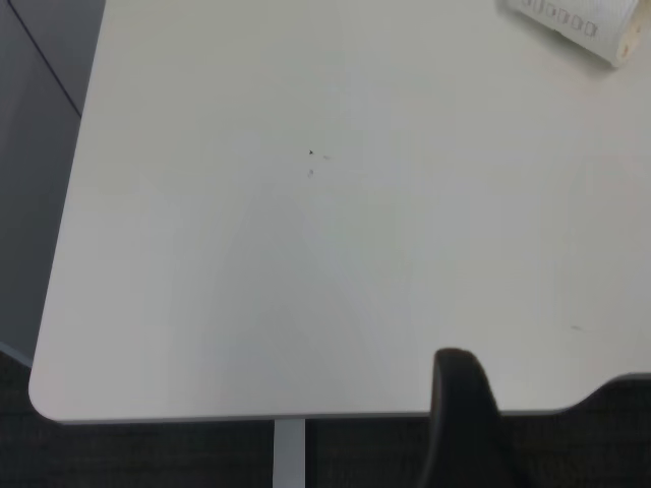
Need depth of the cup @ (581, 25) from the camera. Give it in meters. -> 0.569 meters
What is the distance between the camera and point (113, 194) in meters? -> 0.567 meters
Compute the norm of the vector from the cup @ (581, 25) to point (219, 271). Give it in meters. -> 0.392 meters
Depth-wise, which is further back, point (17, 223) or point (219, 271)? -> point (17, 223)
